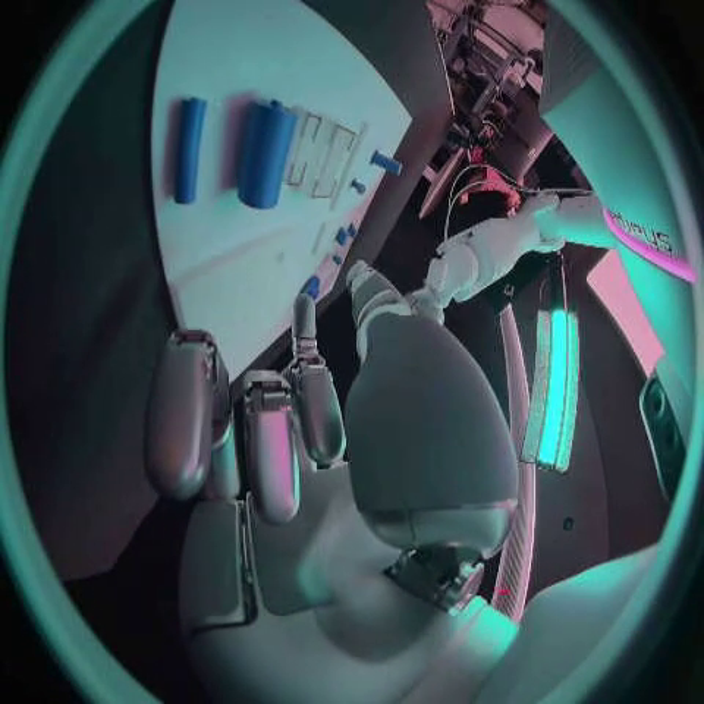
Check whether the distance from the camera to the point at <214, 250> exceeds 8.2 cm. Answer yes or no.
Yes
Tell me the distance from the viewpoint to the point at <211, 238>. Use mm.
131 mm
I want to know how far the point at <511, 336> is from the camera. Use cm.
193.1 cm
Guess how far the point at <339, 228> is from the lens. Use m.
0.324 m
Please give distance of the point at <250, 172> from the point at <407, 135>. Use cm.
35.1 cm
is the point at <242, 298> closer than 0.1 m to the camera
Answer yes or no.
No
